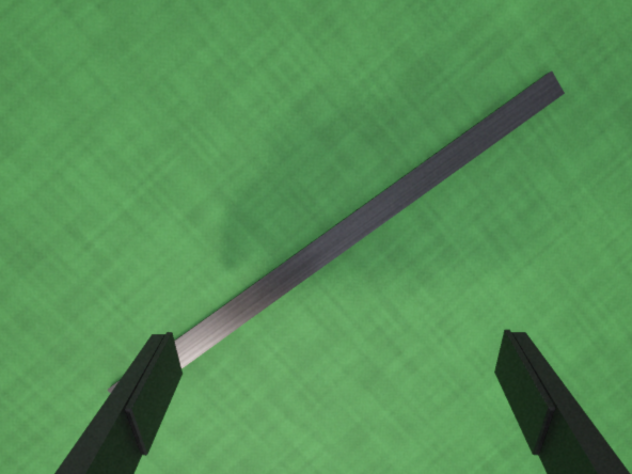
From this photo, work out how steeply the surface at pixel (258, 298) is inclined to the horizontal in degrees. 0 degrees
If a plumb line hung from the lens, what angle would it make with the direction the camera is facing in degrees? 6 degrees
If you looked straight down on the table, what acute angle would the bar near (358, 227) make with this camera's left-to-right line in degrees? 35 degrees
